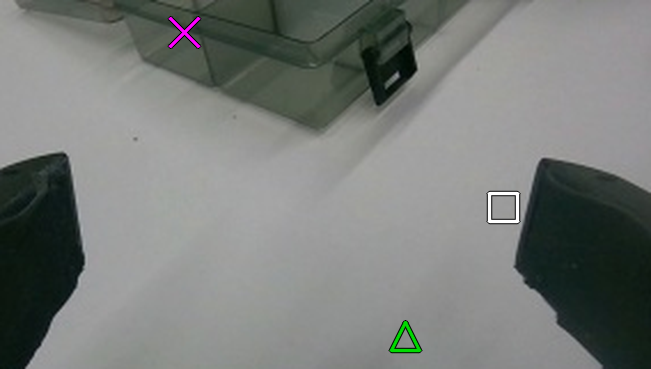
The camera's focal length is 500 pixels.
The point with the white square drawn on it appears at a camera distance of 177 millimetres.
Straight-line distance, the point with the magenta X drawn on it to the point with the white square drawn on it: 152 millimetres.
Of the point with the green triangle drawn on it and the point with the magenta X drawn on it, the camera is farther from the point with the magenta X drawn on it.
